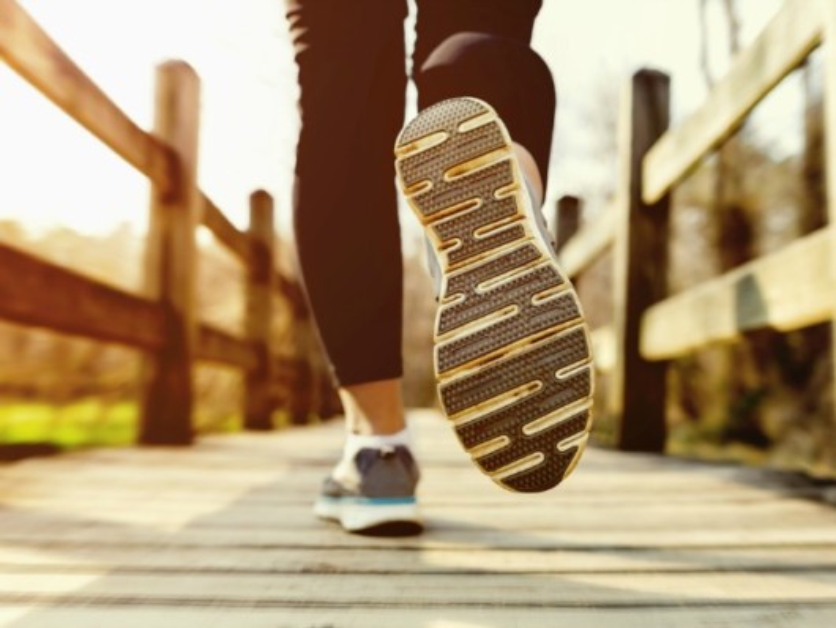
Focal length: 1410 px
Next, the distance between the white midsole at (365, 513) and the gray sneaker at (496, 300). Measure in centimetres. 25.7 centimetres
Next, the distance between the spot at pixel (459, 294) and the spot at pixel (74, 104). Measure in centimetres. 69.4 centimetres
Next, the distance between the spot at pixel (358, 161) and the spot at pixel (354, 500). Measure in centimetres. 28.4 centimetres
